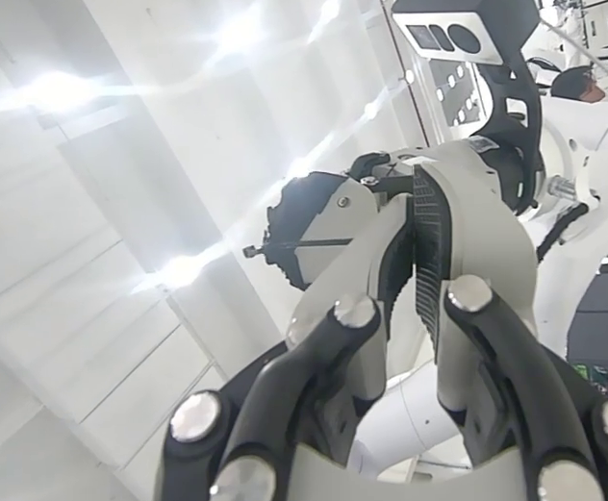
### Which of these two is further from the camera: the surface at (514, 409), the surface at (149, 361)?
The surface at (149, 361).

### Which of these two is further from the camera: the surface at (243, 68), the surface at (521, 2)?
The surface at (243, 68).

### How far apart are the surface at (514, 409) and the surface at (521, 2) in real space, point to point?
Approx. 0.18 m.

